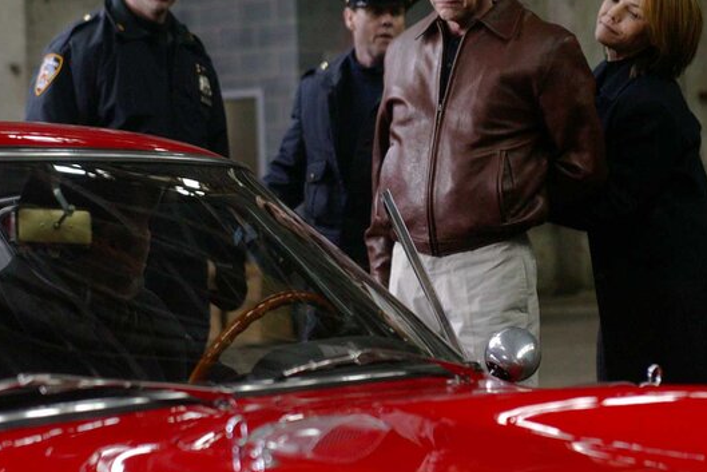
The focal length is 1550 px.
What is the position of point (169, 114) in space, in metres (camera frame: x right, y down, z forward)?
(-0.52, -0.35, 4.41)

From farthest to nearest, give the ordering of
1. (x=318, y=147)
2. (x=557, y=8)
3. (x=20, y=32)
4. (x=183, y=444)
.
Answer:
1. (x=557, y=8)
2. (x=20, y=32)
3. (x=318, y=147)
4. (x=183, y=444)

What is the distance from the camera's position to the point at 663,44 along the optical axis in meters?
3.55

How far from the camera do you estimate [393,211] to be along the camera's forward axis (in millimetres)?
2585

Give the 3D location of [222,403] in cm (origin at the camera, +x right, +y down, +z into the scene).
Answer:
(-17, 21, 197)

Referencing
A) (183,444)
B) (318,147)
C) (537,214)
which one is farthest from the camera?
(318,147)

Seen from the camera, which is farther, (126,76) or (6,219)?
(126,76)

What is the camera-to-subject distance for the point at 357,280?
2.51m

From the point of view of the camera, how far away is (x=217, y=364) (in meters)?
2.18

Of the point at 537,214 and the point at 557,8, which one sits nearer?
the point at 537,214

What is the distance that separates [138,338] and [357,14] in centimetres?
320

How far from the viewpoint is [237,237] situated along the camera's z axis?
2.46 meters

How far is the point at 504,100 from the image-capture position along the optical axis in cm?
346

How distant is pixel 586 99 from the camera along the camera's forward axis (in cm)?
345

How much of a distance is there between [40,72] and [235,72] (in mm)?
6767

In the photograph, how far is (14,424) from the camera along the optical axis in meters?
1.86

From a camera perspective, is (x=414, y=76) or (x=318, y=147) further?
(x=318, y=147)

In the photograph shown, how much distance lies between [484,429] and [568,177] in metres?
1.77

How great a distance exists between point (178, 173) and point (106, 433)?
76 cm

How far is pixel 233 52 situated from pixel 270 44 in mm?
346

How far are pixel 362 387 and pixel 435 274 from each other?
4.70 ft

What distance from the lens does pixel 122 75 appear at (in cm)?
432

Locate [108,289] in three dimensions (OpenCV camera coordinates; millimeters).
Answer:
(-349, 76, 2219)
